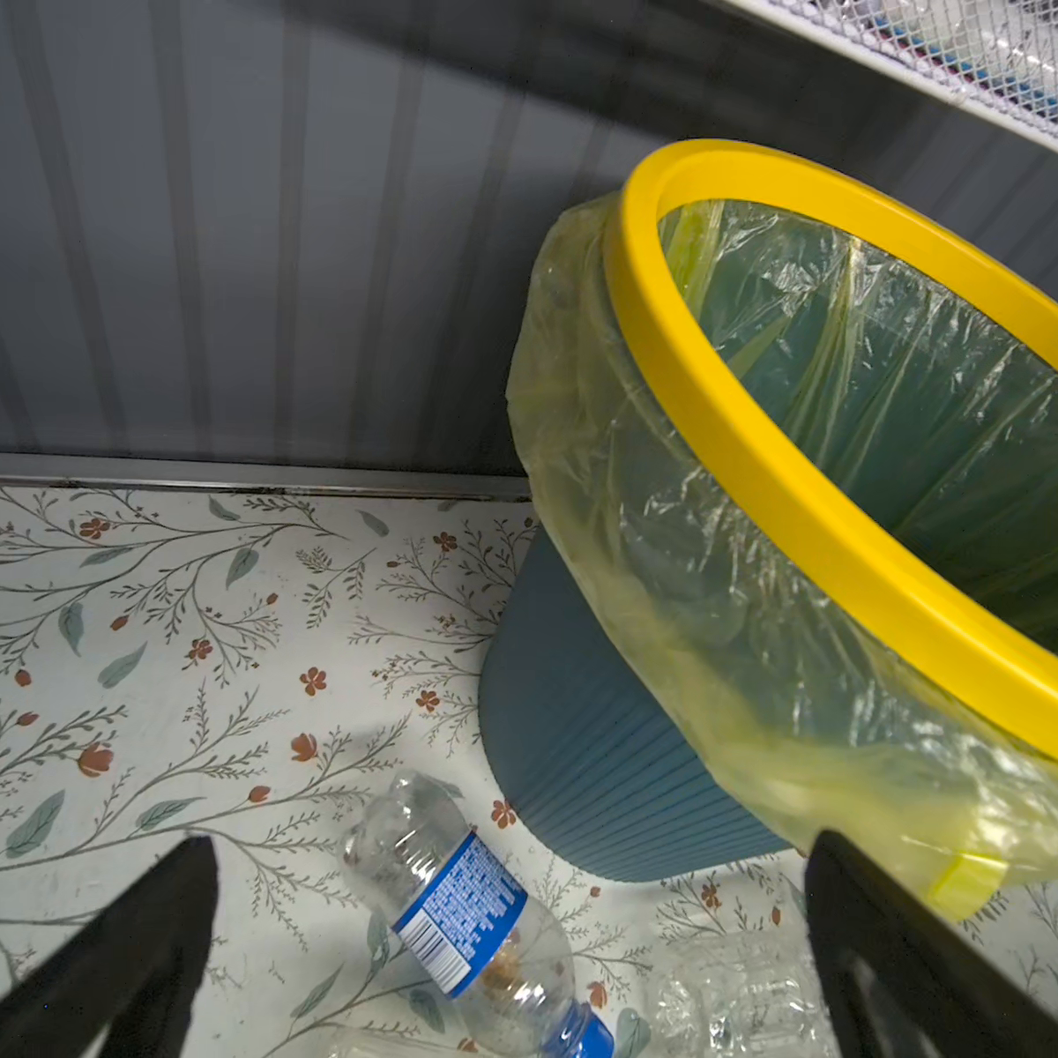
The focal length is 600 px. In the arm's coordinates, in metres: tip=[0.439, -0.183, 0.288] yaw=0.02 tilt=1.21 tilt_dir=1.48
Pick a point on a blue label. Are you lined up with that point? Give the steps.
Blue label: pixel (458, 923)
Spot straight below the gripper: (339, 1025)
Error right in the picture ~ 0.044 m
Error up in the picture ~ 0.032 m
Picture right, in the arm's axes = (cos(yaw), sin(yaw)) = (cos(0.02), sin(0.02)) = (1.000, 0.020)
Picture up, in the arm's axes = (-sin(yaw), cos(yaw)) = (-0.020, 1.000)
Move = error right * picture right + error up * picture up = 0.044 * (1.000, 0.020) + 0.032 * (-0.020, 1.000) = (0.043, 0.033) m
New position = tip + move = (0.439, -0.183) + (0.043, 0.033) = (0.482, -0.150) m
Length of the move = sqrt(0.043**2 + 0.033**2) = 0.054 m
Lined up (within 0.02 m)? 0.054 >= 0.02, so no
